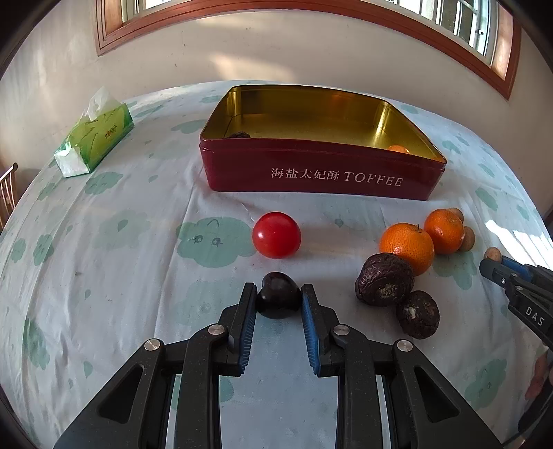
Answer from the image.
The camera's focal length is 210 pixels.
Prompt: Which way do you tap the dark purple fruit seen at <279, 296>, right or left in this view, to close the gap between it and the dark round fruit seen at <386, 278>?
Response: right

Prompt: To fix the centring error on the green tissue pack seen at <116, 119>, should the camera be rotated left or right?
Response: left

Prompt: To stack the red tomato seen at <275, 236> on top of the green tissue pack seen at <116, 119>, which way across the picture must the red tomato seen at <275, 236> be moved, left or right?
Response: left

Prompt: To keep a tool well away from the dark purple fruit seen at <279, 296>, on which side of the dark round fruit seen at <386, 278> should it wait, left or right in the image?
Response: right

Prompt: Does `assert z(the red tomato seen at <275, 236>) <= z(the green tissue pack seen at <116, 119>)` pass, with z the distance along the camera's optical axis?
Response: yes

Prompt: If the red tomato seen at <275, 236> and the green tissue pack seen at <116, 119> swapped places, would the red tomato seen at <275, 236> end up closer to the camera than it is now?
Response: no

